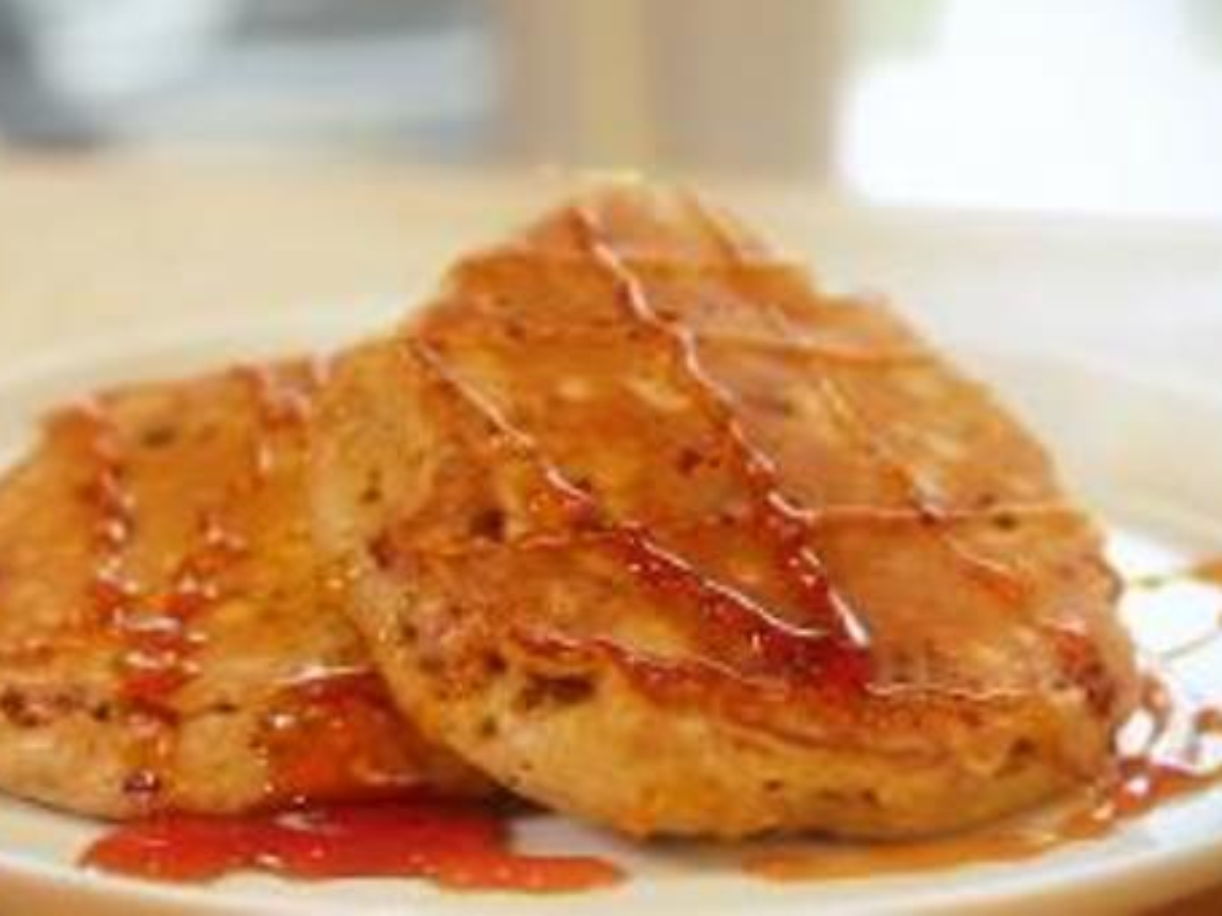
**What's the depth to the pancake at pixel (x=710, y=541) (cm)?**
51.0 centimetres.

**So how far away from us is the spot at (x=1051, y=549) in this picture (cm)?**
54.0 centimetres.

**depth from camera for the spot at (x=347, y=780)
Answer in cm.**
50.7 centimetres.

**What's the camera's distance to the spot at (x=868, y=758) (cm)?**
48.6 centimetres.

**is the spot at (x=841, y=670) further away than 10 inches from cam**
Yes.

